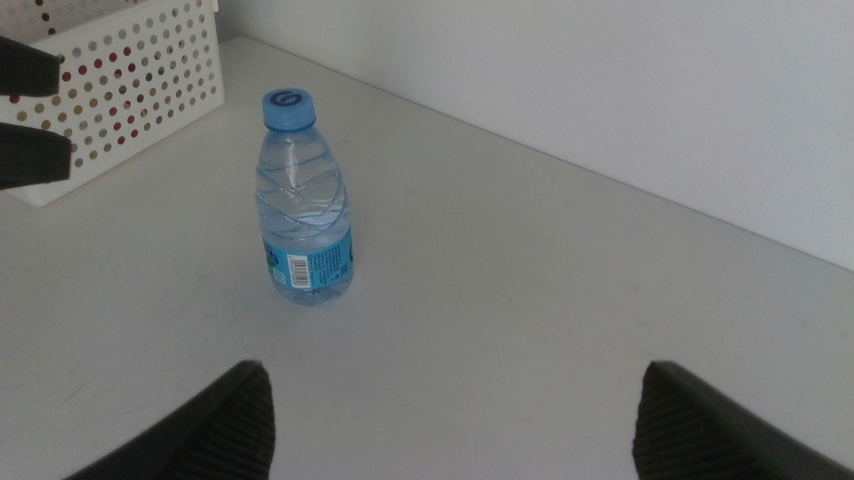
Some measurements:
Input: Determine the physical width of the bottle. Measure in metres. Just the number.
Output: 0.063
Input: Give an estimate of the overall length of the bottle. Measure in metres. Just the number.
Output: 0.162
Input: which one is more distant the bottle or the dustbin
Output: dustbin
